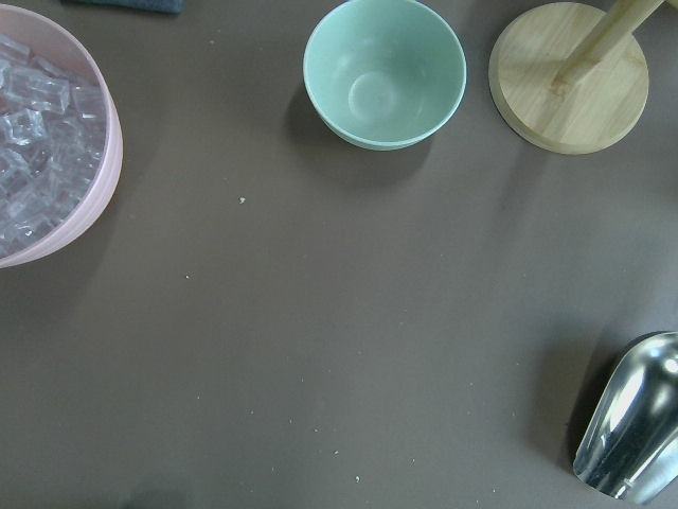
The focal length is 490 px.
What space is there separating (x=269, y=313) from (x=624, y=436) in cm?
31.0

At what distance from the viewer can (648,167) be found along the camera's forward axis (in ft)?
1.496

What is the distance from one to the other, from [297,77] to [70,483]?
1.306 ft

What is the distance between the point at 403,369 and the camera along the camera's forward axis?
41.9cm

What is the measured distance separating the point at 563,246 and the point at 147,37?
43.0cm

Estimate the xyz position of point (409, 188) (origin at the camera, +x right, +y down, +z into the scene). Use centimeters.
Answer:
(6.3, -5.9, 44.5)

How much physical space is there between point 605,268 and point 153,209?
407 millimetres

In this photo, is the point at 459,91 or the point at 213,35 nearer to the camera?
the point at 459,91

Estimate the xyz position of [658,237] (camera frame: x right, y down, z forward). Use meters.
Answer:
(0.290, -0.015, 0.445)

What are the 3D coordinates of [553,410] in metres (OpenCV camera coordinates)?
(0.182, 0.135, 0.418)

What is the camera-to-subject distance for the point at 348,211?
17.31 inches

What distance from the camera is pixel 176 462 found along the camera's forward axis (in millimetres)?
401

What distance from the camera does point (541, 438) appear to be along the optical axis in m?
0.414

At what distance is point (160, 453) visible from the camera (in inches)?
15.84

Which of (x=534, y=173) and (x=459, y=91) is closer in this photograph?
(x=459, y=91)

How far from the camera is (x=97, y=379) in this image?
410 mm

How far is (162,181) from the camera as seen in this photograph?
439 millimetres

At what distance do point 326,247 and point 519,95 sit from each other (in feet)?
0.741

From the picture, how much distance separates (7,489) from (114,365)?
127 mm

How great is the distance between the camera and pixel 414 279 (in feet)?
1.417

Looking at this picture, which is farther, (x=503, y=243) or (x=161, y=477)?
(x=503, y=243)
